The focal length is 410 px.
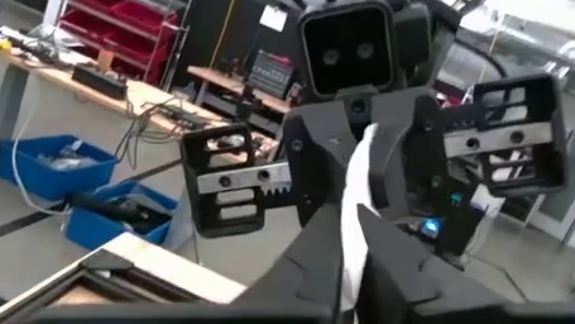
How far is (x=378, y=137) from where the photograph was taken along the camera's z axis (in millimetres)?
155

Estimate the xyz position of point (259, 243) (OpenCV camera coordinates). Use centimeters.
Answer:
(-19.6, 58.5, 296.8)

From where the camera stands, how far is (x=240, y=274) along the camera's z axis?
2.477 metres

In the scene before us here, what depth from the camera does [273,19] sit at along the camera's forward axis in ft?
14.861

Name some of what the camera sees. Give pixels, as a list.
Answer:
- white packet [360,163]

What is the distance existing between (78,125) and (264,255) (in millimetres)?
1885

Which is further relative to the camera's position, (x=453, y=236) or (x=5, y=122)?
(x=453, y=236)

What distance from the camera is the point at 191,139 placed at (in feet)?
0.697

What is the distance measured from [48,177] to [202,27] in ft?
9.043

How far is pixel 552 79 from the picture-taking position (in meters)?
0.181

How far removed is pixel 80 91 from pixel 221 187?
196.4 centimetres

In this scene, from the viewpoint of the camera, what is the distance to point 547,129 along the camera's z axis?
0.183m

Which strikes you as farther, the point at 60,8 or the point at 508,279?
the point at 60,8

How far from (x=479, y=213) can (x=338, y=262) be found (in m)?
4.096

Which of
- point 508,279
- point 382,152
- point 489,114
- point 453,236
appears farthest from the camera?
point 508,279

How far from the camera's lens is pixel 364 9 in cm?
19.8

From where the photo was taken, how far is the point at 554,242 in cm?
507.5

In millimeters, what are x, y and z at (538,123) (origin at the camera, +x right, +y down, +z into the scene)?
(117, -18, 184)
